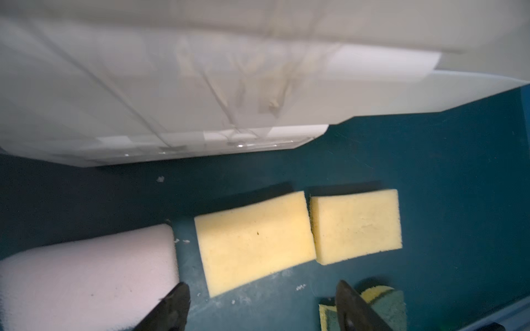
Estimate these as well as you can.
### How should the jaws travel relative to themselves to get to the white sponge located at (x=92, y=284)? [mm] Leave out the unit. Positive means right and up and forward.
[-131, -45, +32]

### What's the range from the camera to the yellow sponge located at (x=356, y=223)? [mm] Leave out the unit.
213

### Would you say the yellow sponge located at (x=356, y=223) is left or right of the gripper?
right

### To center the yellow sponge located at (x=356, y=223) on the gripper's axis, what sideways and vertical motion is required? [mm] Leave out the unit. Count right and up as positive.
[+109, -50]

